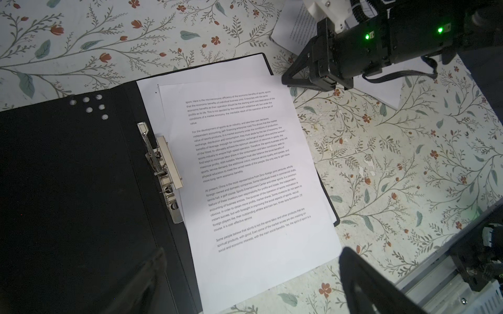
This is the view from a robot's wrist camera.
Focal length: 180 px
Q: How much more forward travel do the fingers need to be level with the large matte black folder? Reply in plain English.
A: Approximately 3.8in.
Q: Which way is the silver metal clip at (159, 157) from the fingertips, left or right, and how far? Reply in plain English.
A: 4.8in to the left.
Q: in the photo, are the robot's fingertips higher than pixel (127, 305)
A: Yes.
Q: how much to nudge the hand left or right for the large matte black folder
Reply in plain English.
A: I'd say 7.7in to the left.
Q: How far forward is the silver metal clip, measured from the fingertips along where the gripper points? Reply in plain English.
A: Around 6.0in forward.
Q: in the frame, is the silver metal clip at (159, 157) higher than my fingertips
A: Yes.
